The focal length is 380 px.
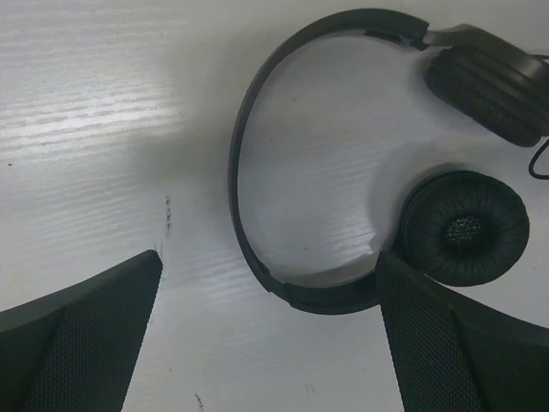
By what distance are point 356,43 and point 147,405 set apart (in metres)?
0.253

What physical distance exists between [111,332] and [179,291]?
11.7 cm

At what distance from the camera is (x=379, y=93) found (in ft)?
0.706

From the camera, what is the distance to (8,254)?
0.199 meters

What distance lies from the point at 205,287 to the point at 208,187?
6.1 centimetres

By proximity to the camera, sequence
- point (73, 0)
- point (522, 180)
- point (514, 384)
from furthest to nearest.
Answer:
point (522, 180)
point (73, 0)
point (514, 384)

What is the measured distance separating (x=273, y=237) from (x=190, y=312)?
6.8 centimetres

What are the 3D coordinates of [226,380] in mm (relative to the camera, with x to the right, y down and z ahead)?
(-32, 116, 247)

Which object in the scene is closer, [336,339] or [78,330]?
[78,330]

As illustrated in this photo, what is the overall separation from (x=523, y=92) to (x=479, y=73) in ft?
0.067

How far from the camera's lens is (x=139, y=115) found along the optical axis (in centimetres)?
19.4

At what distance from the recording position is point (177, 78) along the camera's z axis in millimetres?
193

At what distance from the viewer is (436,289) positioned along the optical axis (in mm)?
104

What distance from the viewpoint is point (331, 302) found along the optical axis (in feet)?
0.747

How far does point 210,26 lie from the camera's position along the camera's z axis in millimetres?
189

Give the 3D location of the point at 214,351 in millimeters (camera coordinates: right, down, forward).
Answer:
(-38, 93, 239)

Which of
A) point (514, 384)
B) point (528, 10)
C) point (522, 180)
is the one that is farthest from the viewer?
point (522, 180)

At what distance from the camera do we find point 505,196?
0.202 meters

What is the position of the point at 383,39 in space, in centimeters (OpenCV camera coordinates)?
(6.0, -9.1, 20.8)

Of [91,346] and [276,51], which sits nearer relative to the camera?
[91,346]

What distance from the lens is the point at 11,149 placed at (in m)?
0.186

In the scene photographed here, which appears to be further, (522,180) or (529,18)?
(522,180)

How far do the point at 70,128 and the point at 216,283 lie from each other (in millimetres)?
114
